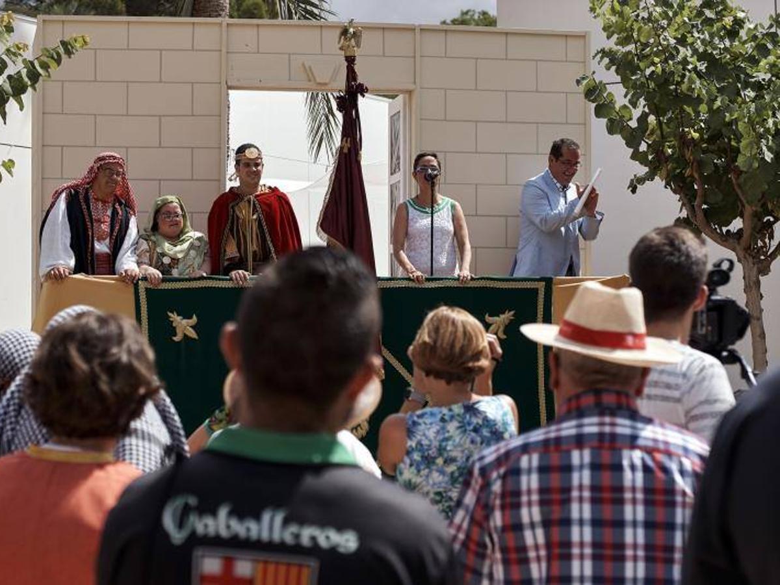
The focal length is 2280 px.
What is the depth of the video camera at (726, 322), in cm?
651.5
